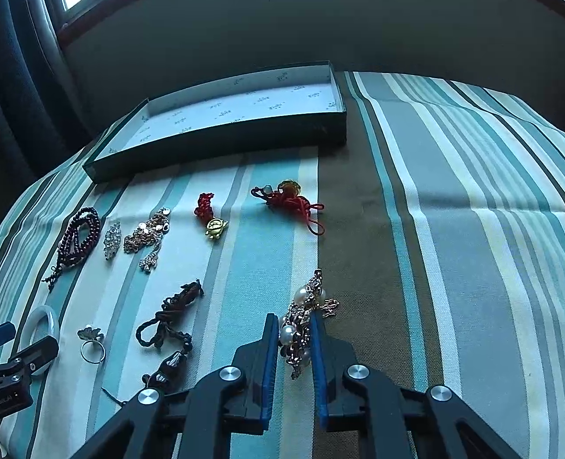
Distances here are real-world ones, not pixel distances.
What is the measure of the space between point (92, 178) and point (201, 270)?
0.248 m

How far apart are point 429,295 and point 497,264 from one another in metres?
0.060

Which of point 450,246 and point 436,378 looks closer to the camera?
point 436,378

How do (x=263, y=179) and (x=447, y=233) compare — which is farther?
(x=263, y=179)

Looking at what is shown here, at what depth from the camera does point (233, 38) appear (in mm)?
605

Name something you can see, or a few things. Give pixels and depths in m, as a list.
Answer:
- pearl brooch (304, 320): 0.121 m

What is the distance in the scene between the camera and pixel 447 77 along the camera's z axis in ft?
1.970

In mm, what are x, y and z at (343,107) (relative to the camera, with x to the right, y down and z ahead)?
(55, -115, 230)

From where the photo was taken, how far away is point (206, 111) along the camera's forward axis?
1.192 ft

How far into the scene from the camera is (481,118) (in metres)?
0.265

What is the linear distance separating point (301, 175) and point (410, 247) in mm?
106

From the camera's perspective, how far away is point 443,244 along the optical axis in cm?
15.3

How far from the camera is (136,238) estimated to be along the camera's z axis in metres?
0.199

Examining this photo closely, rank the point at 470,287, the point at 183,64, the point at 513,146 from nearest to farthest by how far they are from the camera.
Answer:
the point at 470,287, the point at 513,146, the point at 183,64

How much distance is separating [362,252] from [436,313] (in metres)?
0.059

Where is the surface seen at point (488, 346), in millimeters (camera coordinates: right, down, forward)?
(112, 61, 104)

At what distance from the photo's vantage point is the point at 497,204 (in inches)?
6.61

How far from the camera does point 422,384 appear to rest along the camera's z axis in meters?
0.102
